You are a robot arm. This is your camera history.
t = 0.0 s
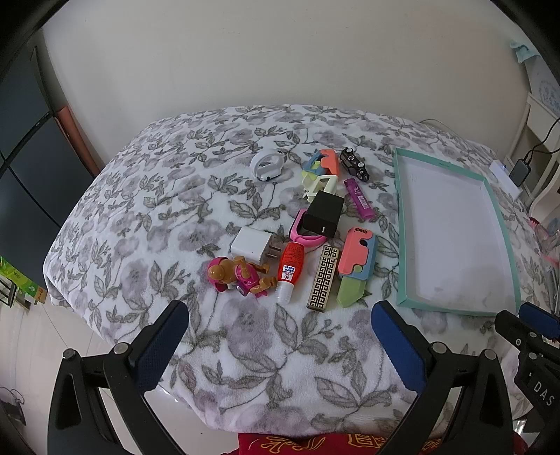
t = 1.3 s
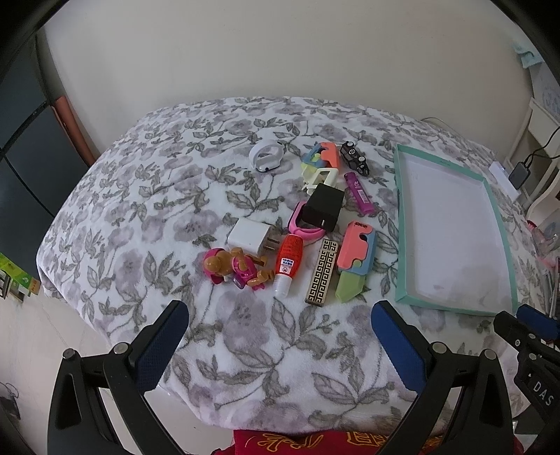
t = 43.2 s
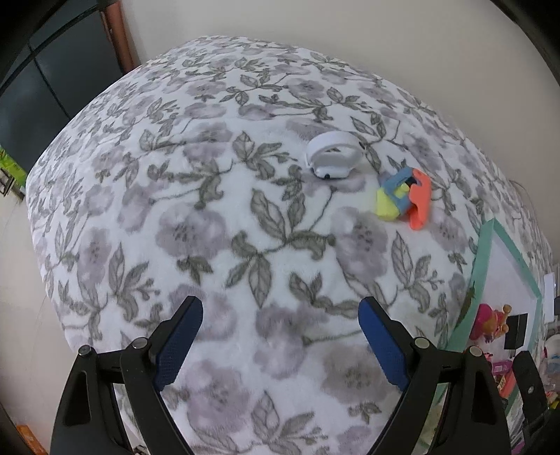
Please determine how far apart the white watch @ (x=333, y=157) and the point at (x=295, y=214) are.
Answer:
about 0.080 m
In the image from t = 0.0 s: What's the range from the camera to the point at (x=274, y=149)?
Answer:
about 0.345 m
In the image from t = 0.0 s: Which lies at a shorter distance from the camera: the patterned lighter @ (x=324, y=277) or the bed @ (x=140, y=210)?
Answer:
the patterned lighter
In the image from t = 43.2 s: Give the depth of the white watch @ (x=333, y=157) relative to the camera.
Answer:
about 0.219 m
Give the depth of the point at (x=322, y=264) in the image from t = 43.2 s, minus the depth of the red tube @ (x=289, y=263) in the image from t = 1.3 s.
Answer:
-0.054 m
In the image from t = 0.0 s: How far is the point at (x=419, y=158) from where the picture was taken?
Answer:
about 0.334 m
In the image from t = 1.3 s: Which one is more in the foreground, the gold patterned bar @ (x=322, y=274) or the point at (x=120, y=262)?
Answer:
the gold patterned bar @ (x=322, y=274)
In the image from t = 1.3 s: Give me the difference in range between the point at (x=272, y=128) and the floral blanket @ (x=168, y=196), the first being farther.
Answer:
about 0.083 m
